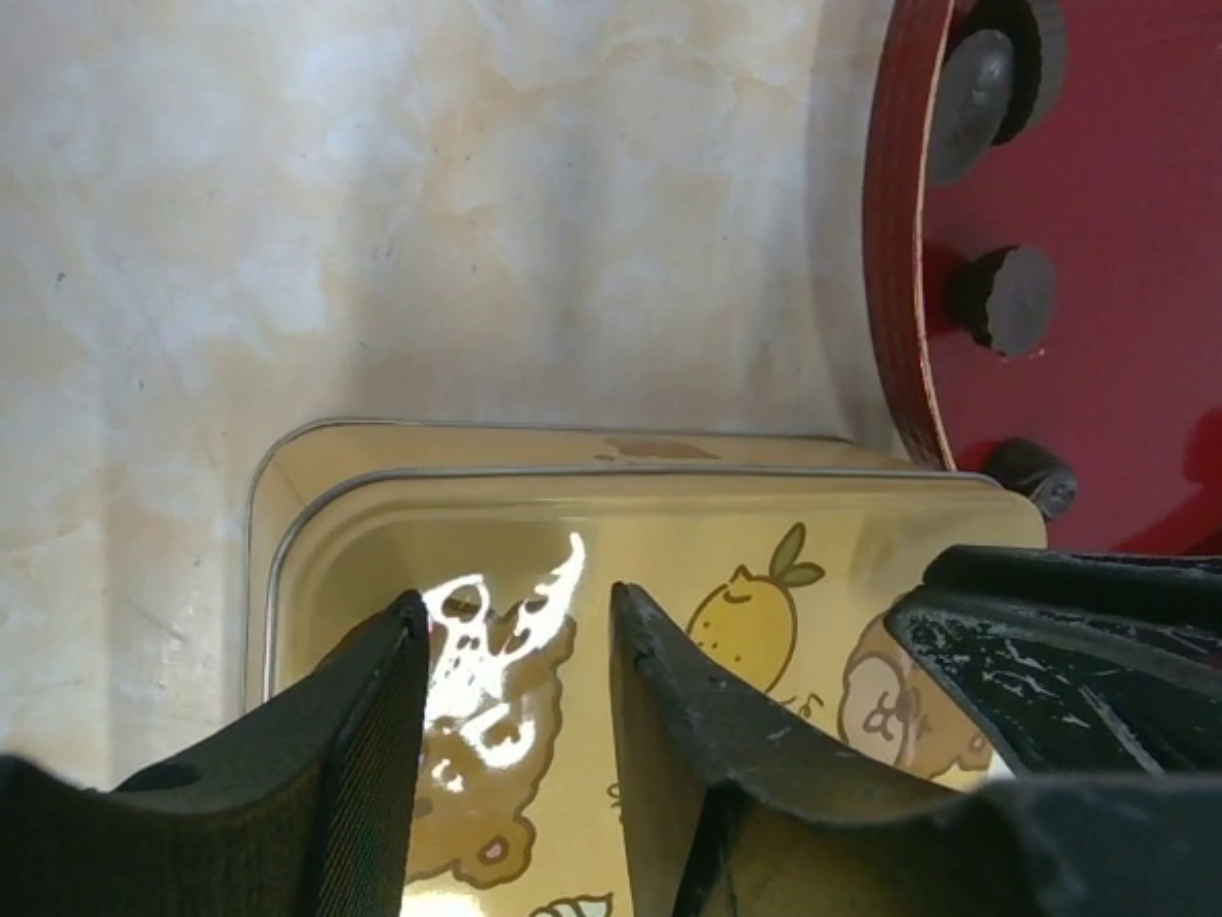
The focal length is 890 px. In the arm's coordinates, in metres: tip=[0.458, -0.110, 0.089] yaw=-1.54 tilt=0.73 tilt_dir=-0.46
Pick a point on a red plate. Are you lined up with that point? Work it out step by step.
Red plate: pixel (1157, 183)
Going straight down, the gripper lands at: (503, 596)
Offset right in the picture ~ 0.242 m
Offset up in the picture ~ 0.084 m
Picture right, in the arm's axes = (cos(yaw), sin(yaw)) = (cos(-1.54), sin(-1.54)) = (0.031, -1.000)
Picture up, in the arm's axes = (-sin(yaw), cos(yaw)) = (1.000, 0.031)
Move = offset right * picture right + offset up * picture up = 0.242 * (0.031, -1.000) + 0.084 * (1.000, 0.031) = (0.092, -0.239) m
New position = tip + move = (0.458, -0.110) + (0.092, -0.239) = (0.550, -0.349) m
Length of the move = sqrt(0.092**2 + (-0.239)**2) = 0.256 m
Lined up (within 0.02 m)? 0.256 >= 0.02, so no
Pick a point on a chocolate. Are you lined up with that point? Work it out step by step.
Chocolate: pixel (999, 292)
Going straight down, the gripper lands at: (503, 596)
Offset right in the picture ~ 0.157 m
Offset up in the picture ~ 0.051 m
Picture right, in the arm's axes = (cos(yaw), sin(yaw)) = (cos(-1.54), sin(-1.54)) = (0.031, -1.000)
Picture up, in the arm's axes = (-sin(yaw), cos(yaw)) = (1.000, 0.031)
Move = offset right * picture right + offset up * picture up = 0.157 * (0.031, -1.000) + 0.051 * (1.000, 0.031) = (0.056, -0.155) m
New position = tip + move = (0.458, -0.110) + (0.056, -0.155) = (0.514, -0.265) m
Length of the move = sqrt(0.056**2 + (-0.155)**2) = 0.165 m
Lined up (within 0.02 m)? 0.165 >= 0.02, so no
